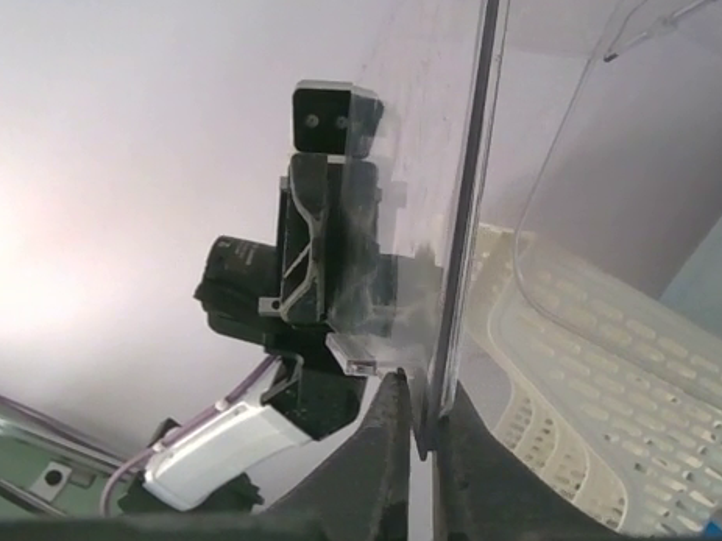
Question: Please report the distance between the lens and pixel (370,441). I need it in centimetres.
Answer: 9.9 cm.

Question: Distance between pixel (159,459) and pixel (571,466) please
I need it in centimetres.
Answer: 39.9 cm.

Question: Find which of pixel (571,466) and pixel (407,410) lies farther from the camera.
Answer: Pixel (571,466).

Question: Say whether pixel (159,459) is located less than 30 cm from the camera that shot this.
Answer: No.

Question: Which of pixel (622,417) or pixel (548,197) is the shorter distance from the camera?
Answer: Pixel (622,417).

